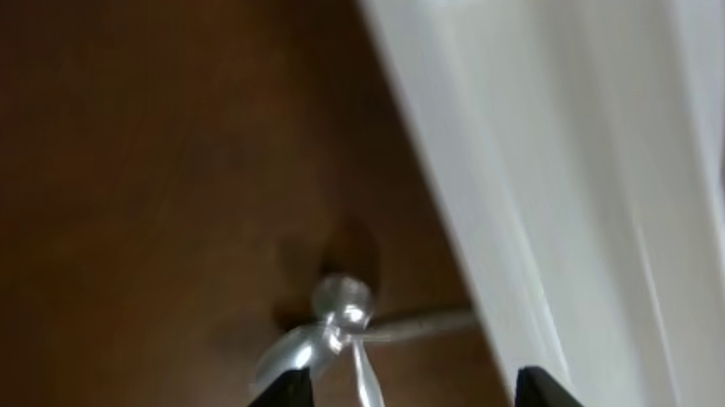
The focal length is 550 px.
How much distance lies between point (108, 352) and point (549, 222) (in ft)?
0.70

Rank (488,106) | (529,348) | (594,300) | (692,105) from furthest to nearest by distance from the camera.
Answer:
1. (594,300)
2. (488,106)
3. (529,348)
4. (692,105)

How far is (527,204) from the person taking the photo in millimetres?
235

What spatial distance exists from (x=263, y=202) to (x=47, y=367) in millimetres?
134

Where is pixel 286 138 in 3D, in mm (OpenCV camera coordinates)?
(-31, -27, 232)

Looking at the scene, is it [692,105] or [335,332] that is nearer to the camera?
[692,105]

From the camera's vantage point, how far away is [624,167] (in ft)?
0.73

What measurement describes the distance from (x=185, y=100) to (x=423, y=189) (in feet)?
0.34

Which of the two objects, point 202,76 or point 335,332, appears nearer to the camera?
point 202,76

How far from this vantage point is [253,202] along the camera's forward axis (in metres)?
0.24

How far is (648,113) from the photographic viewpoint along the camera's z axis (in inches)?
7.66

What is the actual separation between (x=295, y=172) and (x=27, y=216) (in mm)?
116

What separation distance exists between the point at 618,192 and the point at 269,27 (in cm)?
16.2

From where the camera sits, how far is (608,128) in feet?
0.72

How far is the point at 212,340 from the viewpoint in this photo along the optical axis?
10.32 inches

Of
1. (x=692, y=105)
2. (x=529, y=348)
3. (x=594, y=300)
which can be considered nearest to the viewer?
(x=692, y=105)

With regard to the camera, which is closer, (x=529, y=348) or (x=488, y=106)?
(x=529, y=348)

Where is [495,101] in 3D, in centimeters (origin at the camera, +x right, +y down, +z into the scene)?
(5.5, -4.2, 22.2)

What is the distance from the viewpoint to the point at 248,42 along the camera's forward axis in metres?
0.22

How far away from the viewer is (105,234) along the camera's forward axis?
0.818 ft

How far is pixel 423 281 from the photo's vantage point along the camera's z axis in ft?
0.82

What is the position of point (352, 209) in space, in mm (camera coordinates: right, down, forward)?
(-4, 3, 240)

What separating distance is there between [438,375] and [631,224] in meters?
0.12
